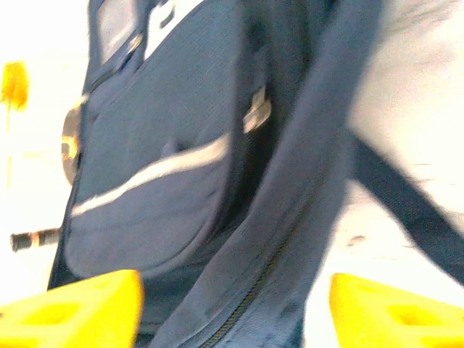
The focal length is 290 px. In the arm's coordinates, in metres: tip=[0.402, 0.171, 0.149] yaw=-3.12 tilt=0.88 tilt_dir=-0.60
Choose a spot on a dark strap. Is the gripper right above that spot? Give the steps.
Dark strap: pixel (406, 210)
Where the gripper would land: (310, 259)
Gap right in the picture: about 0.019 m
Gap up in the picture: about 0.018 m
Picture right, in the arm's axes = (cos(yaw), sin(yaw)) = (cos(-3.12), sin(-3.12)) = (-1.000, -0.022)
Picture up, in the arm's axes = (-sin(yaw), cos(yaw)) = (0.022, -1.000)
Move = gap right * picture right + gap up * picture up = 0.019 * (-1.000, -0.022) + 0.018 * (0.022, -1.000) = (-0.019, -0.018) m
New position = tip + move = (0.402, 0.171) + (-0.019, -0.018) = (0.383, 0.153) m
Length of the move = sqrt((-0.019)^2 + (-0.018)^2) = 0.026 m
Lined up (within 0.02 m)? 0.026 >= 0.02, so no
